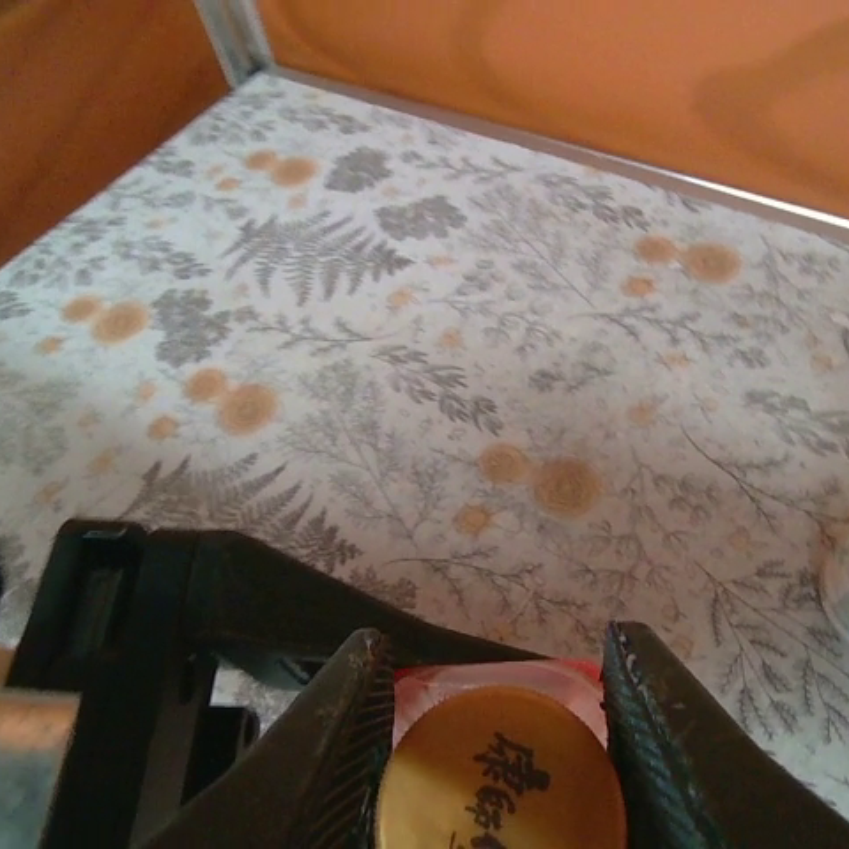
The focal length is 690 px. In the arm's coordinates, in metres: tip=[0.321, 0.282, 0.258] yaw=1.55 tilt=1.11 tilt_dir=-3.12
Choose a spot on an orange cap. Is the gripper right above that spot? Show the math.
Orange cap: at (506, 782)
Spot straight below the gripper: (549, 846)
Error right in the picture ≈ 0.001 m
Error up in the picture ≈ -0.016 m (as if seen from straight overhead; perspective puts the point's pixel above the landing spot)
Picture right, in the arm's axes = (cos(yaw), sin(yaw)) = (cos(1.55), sin(1.55)) = (0.021, 1.000)
Picture up, in the arm's axes = (-sin(yaw), cos(yaw)) = (-1.000, 0.021)
Move = error right × picture right + error up × picture up = 0.001 × (0.021, 1.000) + (-0.016) × (-1.000, 0.021) = (0.016, 0.001) m
Target = tip + move = (0.321, 0.282) + (0.016, 0.001) = (0.337, 0.283) m
Distance to move = √(0.016² + 0.001²) = 0.016 m
Lined up (within 0.02 m)? 0.016 < 0.02, so yes
